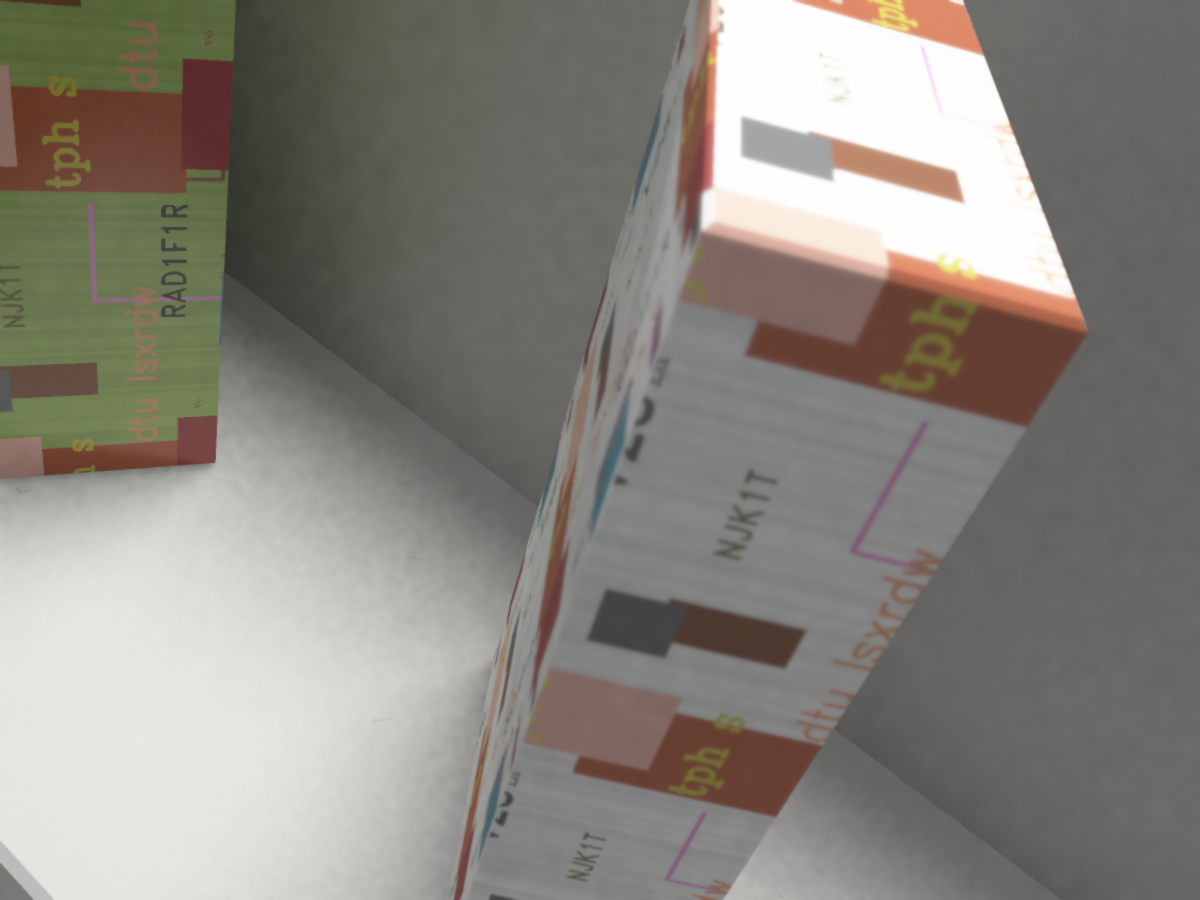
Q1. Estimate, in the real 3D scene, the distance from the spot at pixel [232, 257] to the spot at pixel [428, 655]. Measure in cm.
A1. 15.0 centimeters

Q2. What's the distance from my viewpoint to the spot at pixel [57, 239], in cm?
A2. 24.9 centimeters

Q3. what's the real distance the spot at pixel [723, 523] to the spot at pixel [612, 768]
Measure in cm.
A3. 4.8 centimeters

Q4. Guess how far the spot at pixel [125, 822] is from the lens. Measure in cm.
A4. 23.5 centimeters

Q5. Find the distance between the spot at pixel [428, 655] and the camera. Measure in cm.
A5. 28.1 centimeters

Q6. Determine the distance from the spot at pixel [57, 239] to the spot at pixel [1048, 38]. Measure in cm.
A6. 19.4 centimeters

